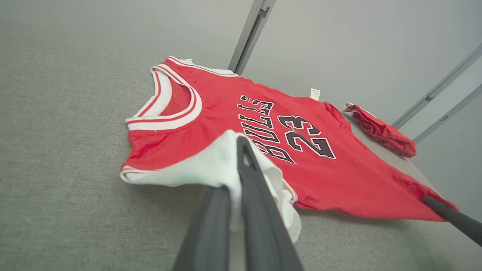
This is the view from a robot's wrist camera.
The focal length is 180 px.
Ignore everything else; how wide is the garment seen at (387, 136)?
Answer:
5 centimeters.
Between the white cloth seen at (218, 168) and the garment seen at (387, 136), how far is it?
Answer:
52 centimeters.
